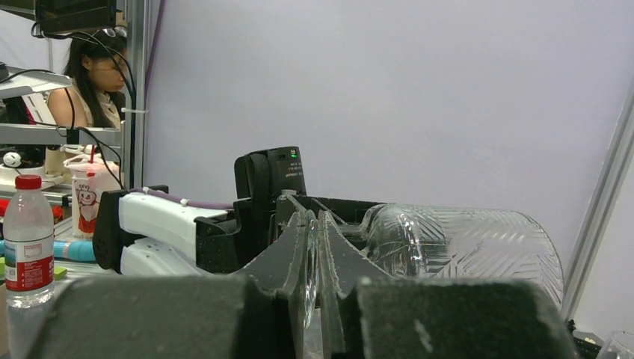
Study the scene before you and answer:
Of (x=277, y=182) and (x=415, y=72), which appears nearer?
(x=277, y=182)

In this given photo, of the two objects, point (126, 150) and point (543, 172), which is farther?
point (543, 172)

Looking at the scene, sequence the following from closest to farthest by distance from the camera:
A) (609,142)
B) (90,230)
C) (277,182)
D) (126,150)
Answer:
1. (277,182)
2. (126,150)
3. (609,142)
4. (90,230)

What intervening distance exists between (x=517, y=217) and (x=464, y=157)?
1.902 feet

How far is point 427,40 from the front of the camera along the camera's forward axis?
2.083ft

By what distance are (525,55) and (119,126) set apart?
818 millimetres

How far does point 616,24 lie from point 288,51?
26.24 inches

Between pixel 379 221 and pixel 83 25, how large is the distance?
0.56 meters

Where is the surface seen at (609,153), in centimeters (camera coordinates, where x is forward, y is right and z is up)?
(71.0, 65.3, 6.0)

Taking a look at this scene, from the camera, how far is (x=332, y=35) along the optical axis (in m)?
0.62

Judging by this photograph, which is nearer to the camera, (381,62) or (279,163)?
(279,163)

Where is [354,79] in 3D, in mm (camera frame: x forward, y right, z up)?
(642, 77, 201)

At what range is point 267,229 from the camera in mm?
317

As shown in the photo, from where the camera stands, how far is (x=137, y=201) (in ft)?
1.43

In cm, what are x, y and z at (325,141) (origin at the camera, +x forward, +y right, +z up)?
(66.6, 2.1, 8.0)

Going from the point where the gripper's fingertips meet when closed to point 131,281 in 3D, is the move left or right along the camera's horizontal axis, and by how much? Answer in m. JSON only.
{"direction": "left", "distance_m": 0.018}

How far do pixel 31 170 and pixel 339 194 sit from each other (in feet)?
3.37

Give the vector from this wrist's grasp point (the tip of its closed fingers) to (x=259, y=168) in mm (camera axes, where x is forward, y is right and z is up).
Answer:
(154, -51, 28)

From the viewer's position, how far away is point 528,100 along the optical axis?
0.68m

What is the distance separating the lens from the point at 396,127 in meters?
0.67

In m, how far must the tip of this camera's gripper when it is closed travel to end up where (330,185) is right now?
0.54

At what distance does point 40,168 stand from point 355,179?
3.544 ft

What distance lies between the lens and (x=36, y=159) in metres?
1.05

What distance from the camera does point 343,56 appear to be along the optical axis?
631 mm

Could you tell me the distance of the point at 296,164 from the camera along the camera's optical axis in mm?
316

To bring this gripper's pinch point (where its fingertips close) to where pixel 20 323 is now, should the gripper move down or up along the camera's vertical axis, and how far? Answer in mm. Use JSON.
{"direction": "down", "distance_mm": 212}

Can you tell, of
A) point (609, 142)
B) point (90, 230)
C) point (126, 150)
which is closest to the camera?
point (126, 150)
